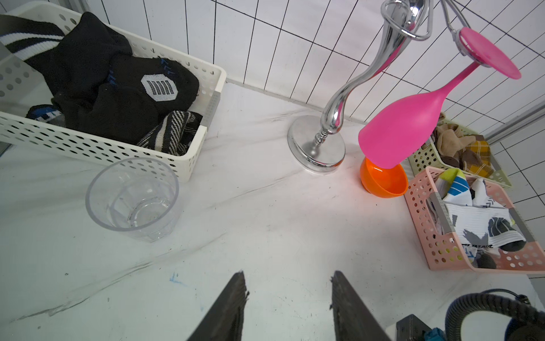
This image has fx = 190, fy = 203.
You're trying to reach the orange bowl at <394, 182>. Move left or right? right
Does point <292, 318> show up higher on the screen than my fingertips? no
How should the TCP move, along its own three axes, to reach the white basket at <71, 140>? 10.3 inches to the left, 0.5 inches up, 6.6 inches forward
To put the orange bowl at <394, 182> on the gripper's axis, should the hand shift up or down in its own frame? down
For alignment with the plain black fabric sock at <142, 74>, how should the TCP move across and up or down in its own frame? 8.6 inches to the left, 3.2 inches up
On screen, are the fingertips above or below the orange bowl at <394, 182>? below
